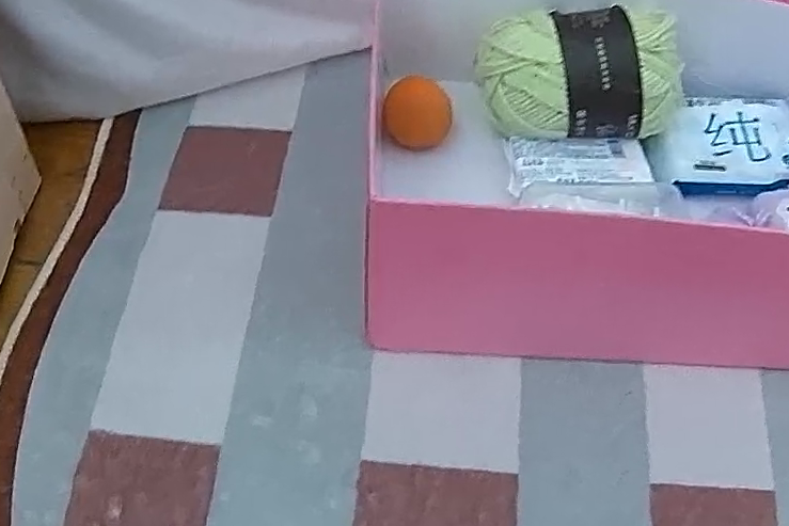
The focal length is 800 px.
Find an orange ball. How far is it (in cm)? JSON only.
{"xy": [417, 107], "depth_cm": 42.9}
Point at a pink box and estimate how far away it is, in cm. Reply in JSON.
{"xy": [471, 270], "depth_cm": 32.6}
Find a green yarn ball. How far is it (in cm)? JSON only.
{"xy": [518, 59], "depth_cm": 39.7}
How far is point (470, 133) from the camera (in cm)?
45.8
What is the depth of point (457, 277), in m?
0.331
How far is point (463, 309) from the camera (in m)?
0.353
